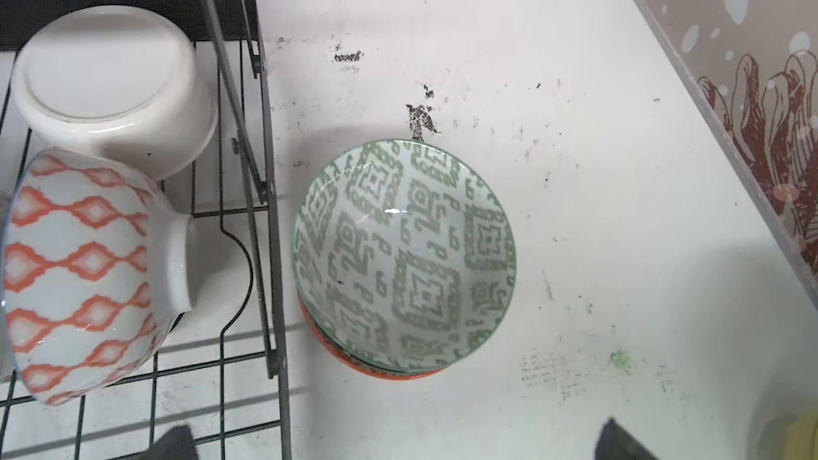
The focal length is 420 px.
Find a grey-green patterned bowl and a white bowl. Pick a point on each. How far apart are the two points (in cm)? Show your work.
Grey-green patterned bowl: at (405, 241), depth ≈ 26.7 cm
White bowl: at (115, 97), depth ≈ 24.4 cm
Offset across the image ≈ 18.8 cm
Depth offset = 26.7 - 24.4 = 2.3 cm
Distance = √(offset across the image² + depth offset²) = √(18.8² + 2.3²) = 18.9 cm
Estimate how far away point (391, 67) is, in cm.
38.6
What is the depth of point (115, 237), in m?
0.179
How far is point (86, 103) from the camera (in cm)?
24.0
